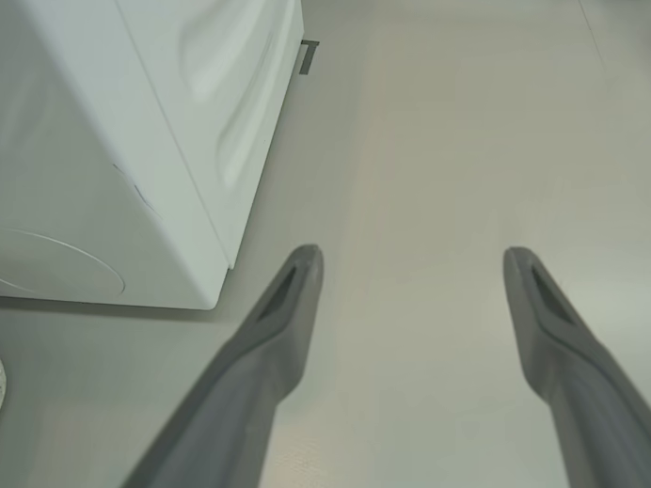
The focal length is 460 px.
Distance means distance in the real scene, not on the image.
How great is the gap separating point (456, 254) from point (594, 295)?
0.141 metres

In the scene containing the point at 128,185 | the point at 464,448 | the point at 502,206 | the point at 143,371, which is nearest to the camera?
the point at 128,185

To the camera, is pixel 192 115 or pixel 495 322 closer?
pixel 192 115

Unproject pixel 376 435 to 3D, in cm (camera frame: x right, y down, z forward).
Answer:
(4.0, 15.3, 36.3)

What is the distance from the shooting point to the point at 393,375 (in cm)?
39.2

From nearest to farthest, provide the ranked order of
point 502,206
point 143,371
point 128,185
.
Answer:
point 128,185 < point 143,371 < point 502,206

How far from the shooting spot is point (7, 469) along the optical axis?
1.212 feet

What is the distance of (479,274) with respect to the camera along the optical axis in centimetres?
45.0

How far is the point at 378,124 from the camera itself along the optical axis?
603 mm

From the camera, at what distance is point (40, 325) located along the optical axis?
1.459 ft

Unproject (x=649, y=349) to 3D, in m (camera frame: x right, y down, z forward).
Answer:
(0.295, 0.097, 0.384)

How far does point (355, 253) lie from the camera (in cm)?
47.5

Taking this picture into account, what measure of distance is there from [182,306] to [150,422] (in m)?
0.093

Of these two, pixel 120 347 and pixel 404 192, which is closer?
pixel 120 347

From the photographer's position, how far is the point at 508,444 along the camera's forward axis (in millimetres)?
349

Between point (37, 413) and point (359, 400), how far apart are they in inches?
10.05

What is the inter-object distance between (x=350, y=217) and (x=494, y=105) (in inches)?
11.14

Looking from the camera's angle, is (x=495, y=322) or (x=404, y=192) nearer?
(x=495, y=322)

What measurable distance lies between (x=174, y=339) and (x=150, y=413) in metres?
0.065

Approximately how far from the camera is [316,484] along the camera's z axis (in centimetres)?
34.5

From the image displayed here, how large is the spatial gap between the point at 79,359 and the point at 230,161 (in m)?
0.212

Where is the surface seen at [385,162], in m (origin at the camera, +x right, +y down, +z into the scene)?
(0.071, -0.099, 0.556)

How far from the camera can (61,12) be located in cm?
21.6
